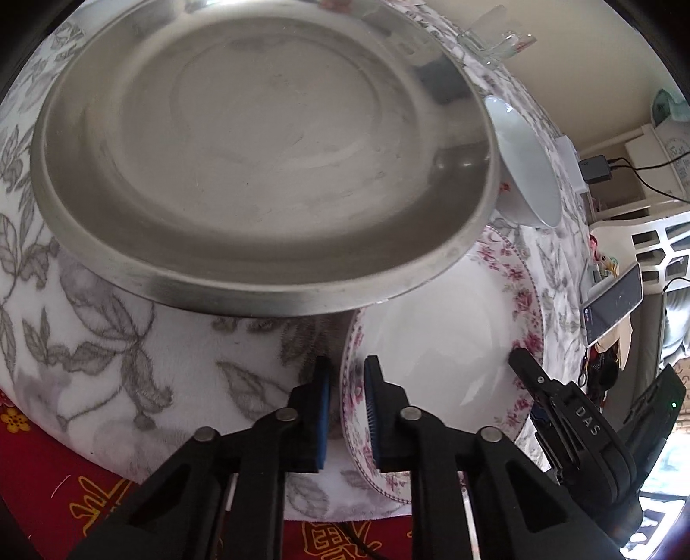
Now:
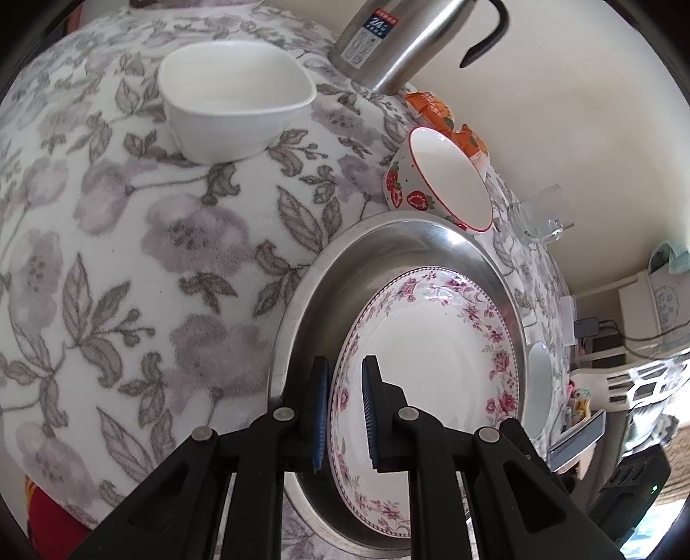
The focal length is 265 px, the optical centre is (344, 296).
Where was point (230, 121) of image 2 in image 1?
out of view
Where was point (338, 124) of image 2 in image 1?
out of view
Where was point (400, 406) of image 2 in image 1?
on the gripper
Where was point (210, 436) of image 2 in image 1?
on the gripper
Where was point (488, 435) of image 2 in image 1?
on the gripper
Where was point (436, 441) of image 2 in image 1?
on the gripper
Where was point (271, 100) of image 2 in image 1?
out of view
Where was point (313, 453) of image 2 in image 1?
on the gripper
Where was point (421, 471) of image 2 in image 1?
on the gripper
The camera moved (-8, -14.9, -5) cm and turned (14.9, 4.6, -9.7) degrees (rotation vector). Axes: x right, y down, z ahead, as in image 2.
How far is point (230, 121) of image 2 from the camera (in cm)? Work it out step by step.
Match in image 1: out of view, so can't triangulate
Depth by eye ≈ 11.6 cm
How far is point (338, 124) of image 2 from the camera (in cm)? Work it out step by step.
Match in image 1: out of view, so can't triangulate
Depth by eye ≈ 23.3 cm
